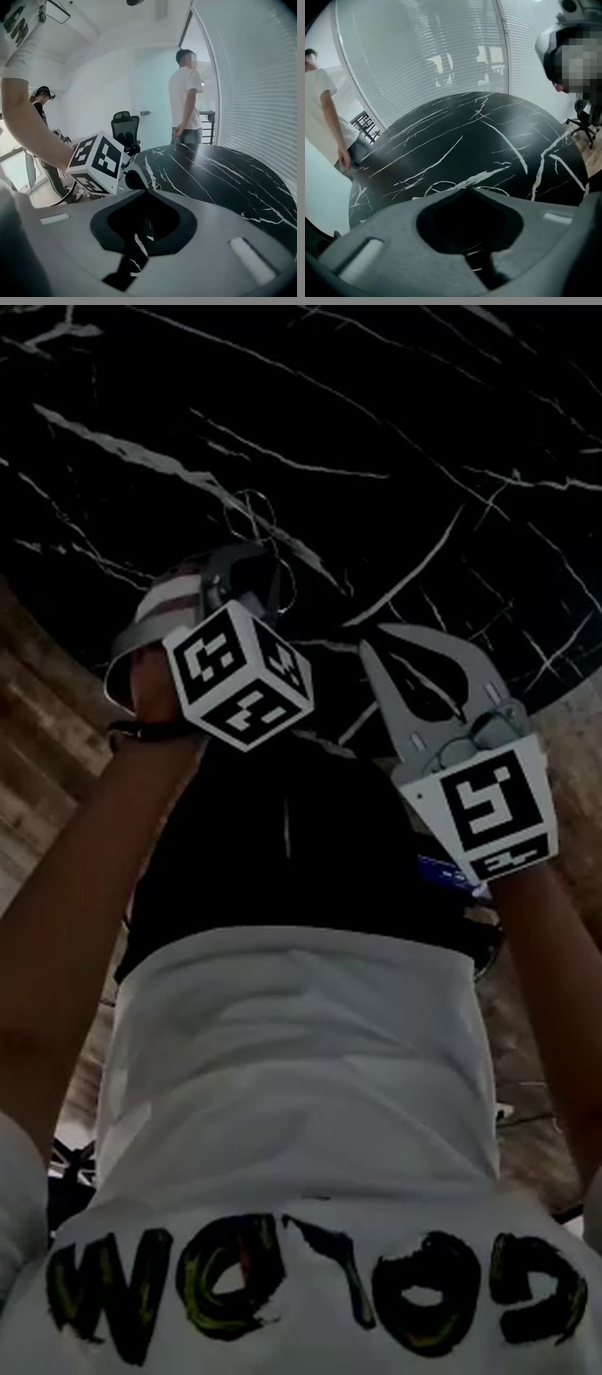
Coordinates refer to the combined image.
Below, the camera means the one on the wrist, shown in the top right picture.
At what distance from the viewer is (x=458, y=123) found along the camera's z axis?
0.868 feet

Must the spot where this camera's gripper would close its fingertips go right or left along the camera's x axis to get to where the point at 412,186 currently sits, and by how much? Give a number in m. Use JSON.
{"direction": "left", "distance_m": 0.108}

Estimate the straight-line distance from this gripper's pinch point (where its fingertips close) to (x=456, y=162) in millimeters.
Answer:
72

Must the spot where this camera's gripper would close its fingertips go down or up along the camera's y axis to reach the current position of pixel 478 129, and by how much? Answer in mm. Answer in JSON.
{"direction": "up", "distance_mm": 101}

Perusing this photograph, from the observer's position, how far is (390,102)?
551 mm

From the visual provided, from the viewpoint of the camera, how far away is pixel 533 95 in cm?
55.4

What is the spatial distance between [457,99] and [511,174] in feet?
1.44

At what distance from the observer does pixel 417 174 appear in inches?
7.24

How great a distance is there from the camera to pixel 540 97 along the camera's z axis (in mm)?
561

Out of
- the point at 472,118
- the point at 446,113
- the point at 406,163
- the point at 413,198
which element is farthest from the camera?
the point at 446,113

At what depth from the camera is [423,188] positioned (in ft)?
0.52

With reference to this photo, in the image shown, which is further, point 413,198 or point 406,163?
point 406,163

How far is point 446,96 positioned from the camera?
525 mm

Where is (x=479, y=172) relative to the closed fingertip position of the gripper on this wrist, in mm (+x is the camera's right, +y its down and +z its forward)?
(21, -9, 36)

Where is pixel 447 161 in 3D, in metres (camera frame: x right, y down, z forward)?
(-0.013, 0.026, 0.183)

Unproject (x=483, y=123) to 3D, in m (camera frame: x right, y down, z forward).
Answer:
(0.082, -0.069, 0.229)

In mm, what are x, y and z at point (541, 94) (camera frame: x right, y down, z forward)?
(871, -562, 534)

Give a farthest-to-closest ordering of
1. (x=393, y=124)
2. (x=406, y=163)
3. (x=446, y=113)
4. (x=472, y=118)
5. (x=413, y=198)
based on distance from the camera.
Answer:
(x=393, y=124) > (x=446, y=113) > (x=472, y=118) > (x=406, y=163) > (x=413, y=198)

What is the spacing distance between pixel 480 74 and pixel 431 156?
0.63m

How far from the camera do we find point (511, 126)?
0.19 meters

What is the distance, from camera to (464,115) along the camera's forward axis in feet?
0.95

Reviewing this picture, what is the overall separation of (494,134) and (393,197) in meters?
0.27

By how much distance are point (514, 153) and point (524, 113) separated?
0.574 ft

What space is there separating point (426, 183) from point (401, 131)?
297 millimetres

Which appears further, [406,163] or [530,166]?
[406,163]

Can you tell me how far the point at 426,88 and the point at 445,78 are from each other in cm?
14.0

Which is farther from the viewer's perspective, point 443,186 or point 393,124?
point 393,124
